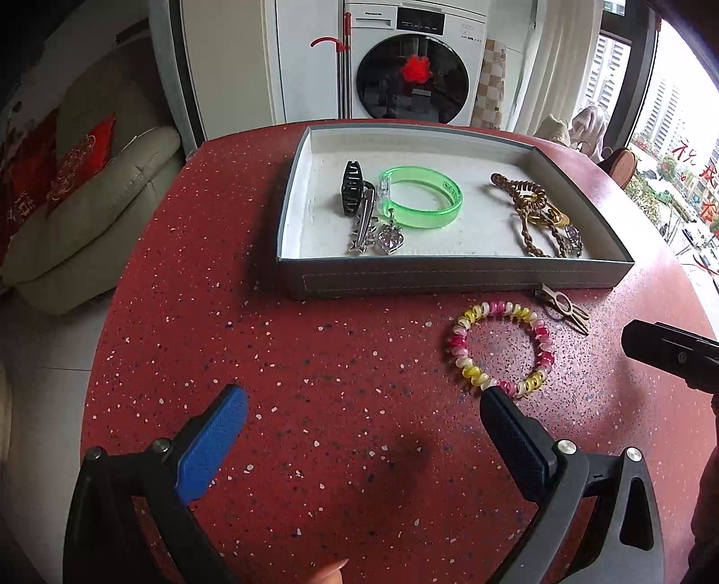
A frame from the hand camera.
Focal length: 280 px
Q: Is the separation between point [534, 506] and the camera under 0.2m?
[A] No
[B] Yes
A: [B]
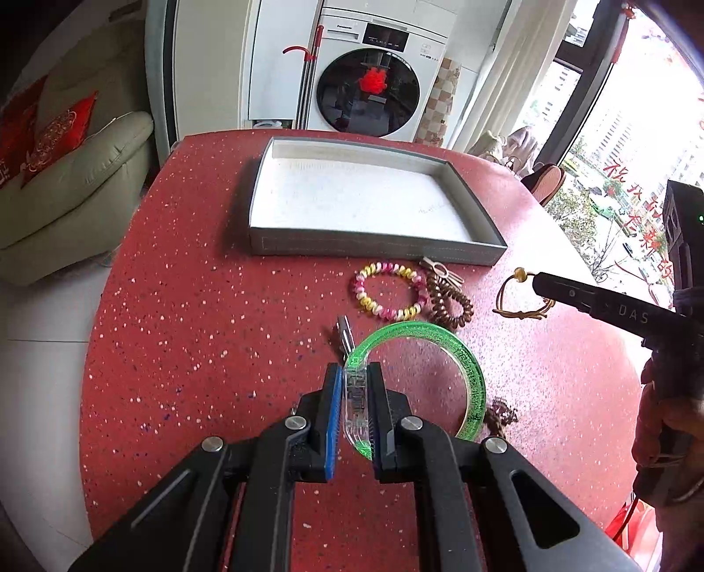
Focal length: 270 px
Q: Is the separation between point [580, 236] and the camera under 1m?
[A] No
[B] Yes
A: [A]
